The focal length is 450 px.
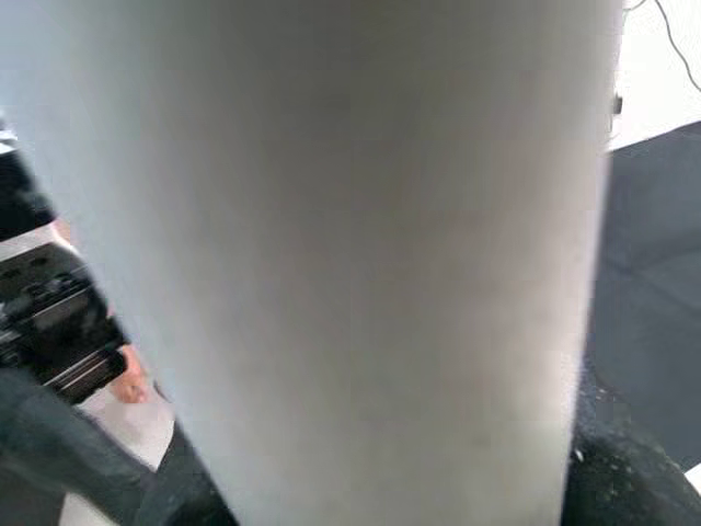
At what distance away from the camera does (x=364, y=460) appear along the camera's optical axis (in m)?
0.057

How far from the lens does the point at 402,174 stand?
0.042 m

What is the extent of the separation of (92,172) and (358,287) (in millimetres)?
29

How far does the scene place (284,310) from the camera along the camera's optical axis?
4.7 cm

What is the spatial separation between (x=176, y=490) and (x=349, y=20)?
0.199 feet

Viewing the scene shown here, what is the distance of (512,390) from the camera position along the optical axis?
5.5 cm

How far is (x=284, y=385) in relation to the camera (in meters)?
0.052

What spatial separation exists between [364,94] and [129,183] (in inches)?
0.95

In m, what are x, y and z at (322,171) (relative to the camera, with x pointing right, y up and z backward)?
(-0.003, 0.008, -0.041)

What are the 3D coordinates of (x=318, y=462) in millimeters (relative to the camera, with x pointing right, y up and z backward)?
(-4, -27, -57)

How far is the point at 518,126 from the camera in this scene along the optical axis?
0.042 m

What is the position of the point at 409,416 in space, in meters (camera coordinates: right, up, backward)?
(0.007, -0.020, -0.054)

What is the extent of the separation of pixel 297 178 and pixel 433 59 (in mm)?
16

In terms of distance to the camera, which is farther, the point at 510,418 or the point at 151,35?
the point at 510,418

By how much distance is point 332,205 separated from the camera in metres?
0.043

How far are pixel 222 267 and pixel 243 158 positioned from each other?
0.46 inches

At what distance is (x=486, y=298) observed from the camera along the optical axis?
4.8 centimetres

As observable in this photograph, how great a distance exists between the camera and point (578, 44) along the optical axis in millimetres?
41
